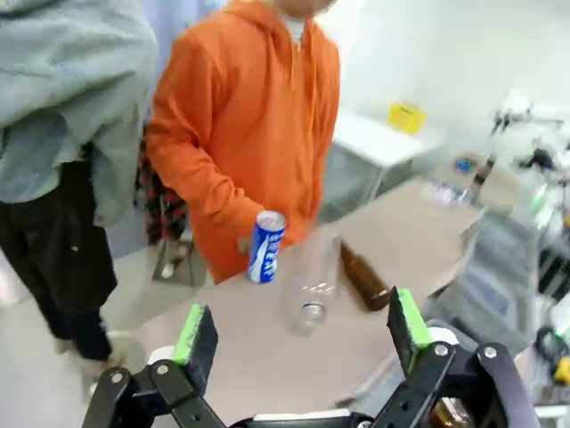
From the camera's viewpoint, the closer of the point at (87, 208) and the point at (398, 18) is the point at (87, 208).
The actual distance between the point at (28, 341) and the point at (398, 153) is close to two hundred centimetres.
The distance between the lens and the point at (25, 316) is one hundred fourteen centimetres.
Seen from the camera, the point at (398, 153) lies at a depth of one hundred fifty-four centimetres.
